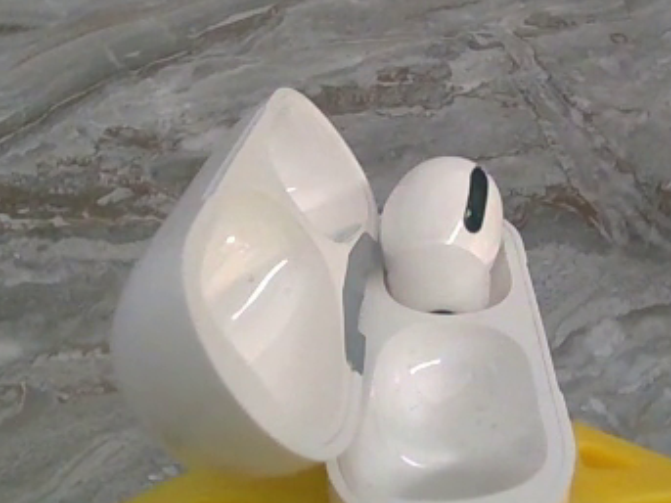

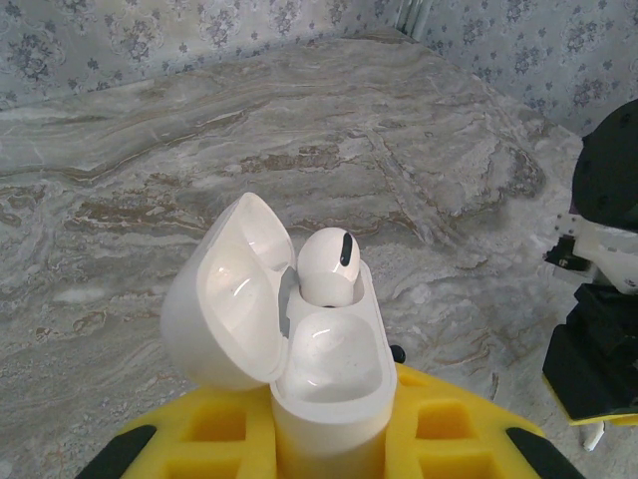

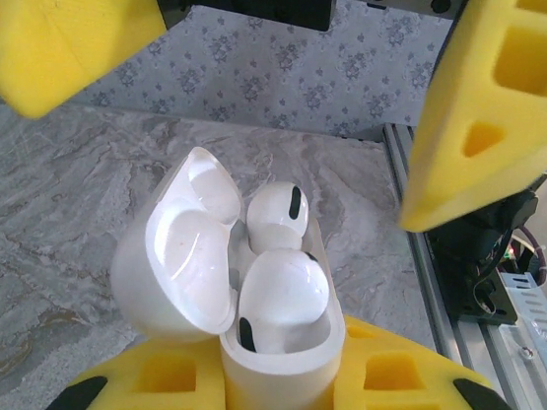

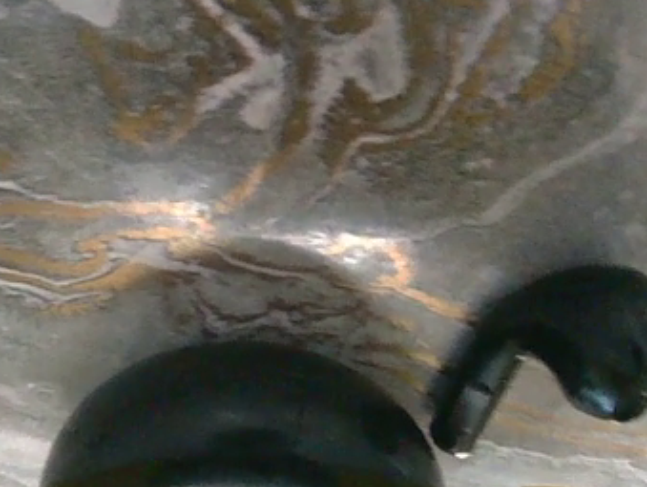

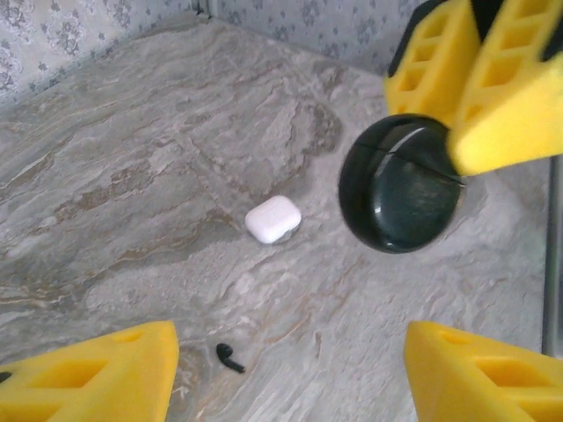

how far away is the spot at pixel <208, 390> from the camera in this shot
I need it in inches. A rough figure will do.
Roughly 11 in.
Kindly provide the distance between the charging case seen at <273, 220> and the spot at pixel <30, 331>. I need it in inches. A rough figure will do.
Roughly 10 in.
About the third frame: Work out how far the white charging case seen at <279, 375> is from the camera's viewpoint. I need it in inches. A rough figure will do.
Roughly 2 in.
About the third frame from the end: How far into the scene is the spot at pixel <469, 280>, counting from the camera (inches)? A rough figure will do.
Roughly 17 in.
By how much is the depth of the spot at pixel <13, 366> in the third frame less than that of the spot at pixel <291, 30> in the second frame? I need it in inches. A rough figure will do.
12 in.
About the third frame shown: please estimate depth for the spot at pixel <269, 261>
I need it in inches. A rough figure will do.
Roughly 3 in.
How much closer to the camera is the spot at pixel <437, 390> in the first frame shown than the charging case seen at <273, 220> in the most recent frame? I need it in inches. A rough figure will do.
12 in.
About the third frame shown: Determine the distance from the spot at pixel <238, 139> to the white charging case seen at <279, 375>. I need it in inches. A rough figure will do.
Roughly 23 in.
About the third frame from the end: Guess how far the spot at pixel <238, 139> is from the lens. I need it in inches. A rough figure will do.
Roughly 24 in.
